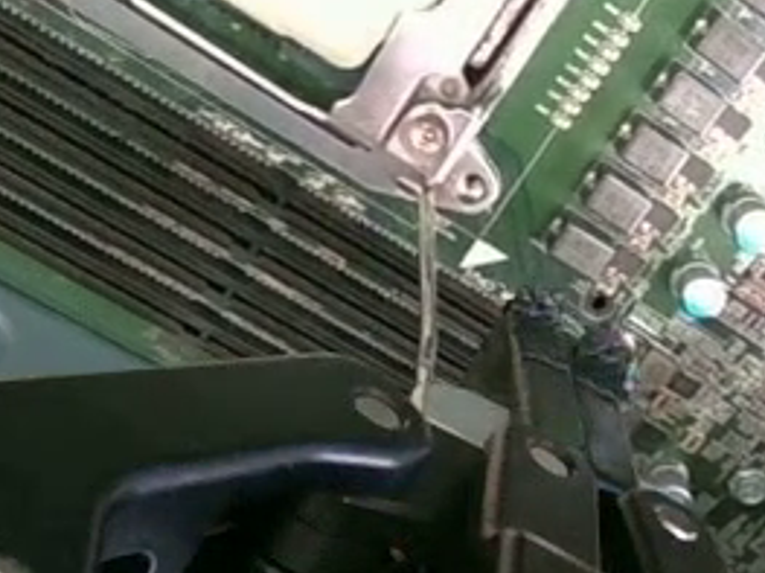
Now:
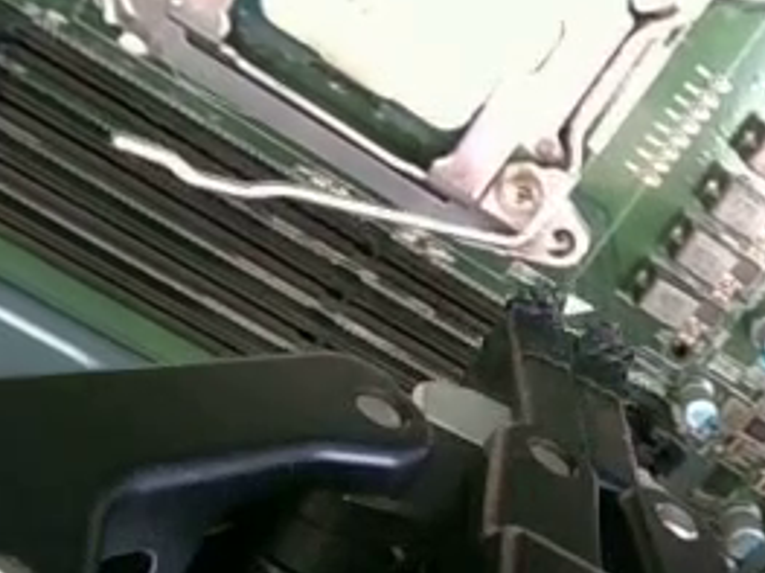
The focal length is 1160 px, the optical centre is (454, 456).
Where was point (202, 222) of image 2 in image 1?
[104, 168]
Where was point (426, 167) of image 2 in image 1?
[327, 108]
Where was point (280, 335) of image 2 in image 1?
[190, 287]
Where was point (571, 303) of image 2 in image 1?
[485, 253]
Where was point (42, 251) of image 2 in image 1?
out of view
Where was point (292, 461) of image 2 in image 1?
on the gripper
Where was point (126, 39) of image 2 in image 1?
out of view
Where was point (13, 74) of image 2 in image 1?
out of view
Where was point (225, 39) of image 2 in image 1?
out of view
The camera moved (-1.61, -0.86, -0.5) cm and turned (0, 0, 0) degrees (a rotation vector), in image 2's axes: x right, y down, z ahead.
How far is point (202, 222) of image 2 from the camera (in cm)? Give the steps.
Match in image 1: (104, 168)
Lens distortion: small
Without the rotation = (104, 168) rotated by (0, 0, 0) degrees = (104, 168)
Parallax in x = 104 - 202 = -98 px
Pixels from centre = 104 - 454 = -350 px
Depth = (focal length × move right - pixels from centre × move ahead) / parallax = (1160 × (-1.61) - (-350) × (-0.5)) / (-98) = (-1867.6 - 175) / (-98) = -2042.6 / (-98) = 20.8 cm
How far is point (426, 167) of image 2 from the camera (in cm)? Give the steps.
Match in image 1: (327, 108)
Lens distortion: small
Without the rotation = (327, 108) rotated by (0, 0, 0) degrees = (327, 108)
Parallax in x = 327 - 426 = -99 px
Pixels from centre = 327 - 454 = -127 px
Depth = (focal length × move right - pixels from centre × move ahead) / parallax = (1160 × (-1.61) - (-127) × (-0.5)) / (-99) = (-1867.6 - 63.5) / (-99) = -1931.1 / (-99) = 19.5 cm
